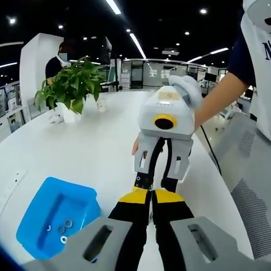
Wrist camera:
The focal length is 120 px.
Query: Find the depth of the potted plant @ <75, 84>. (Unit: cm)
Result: 42.5 centimeters
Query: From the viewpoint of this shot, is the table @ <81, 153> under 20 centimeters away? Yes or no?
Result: no
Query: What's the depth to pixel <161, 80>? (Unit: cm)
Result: 535.8 centimeters
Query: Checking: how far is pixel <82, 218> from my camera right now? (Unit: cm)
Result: 16.4 centimeters
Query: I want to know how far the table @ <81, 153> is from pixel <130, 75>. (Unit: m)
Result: 6.064 meters
